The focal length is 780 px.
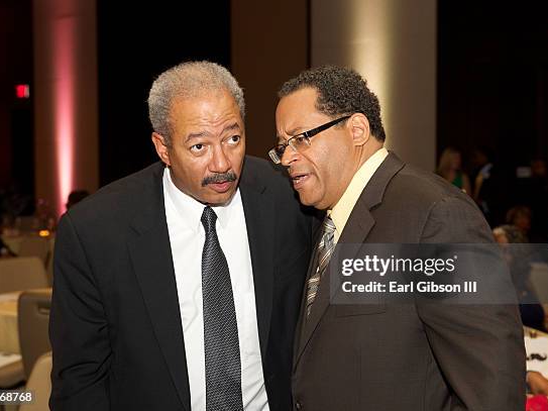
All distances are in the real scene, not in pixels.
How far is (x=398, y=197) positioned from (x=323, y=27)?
5.23 m

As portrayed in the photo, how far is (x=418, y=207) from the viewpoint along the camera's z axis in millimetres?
1527

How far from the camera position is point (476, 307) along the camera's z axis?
1.43 meters

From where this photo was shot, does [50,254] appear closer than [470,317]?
No

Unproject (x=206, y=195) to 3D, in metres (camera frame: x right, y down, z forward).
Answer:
(-0.16, -0.02, 1.86)

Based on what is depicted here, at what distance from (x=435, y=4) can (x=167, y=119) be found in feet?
15.8

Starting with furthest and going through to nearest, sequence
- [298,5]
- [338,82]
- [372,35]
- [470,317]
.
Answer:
[298,5] → [372,35] → [338,82] → [470,317]

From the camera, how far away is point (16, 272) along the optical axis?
5751mm

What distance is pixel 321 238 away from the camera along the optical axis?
1807mm

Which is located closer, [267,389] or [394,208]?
[394,208]

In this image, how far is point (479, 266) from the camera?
1.48 meters

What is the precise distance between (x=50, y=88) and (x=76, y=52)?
0.59 metres

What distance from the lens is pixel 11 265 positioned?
5740mm

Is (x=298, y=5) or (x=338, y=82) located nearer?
(x=338, y=82)

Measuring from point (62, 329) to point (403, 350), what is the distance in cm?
82

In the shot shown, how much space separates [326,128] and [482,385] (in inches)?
25.2

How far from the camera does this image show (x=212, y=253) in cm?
191

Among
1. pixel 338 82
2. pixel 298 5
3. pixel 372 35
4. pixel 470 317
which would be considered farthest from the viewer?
pixel 298 5

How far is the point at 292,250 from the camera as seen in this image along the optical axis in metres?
1.99

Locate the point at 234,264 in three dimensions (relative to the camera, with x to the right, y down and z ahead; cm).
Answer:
(-10, 15, 196)

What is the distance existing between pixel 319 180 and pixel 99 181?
9024 mm

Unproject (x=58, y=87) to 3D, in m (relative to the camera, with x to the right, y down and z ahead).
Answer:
(-2.86, -1.56, 10.28)

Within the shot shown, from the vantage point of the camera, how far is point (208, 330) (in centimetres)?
186
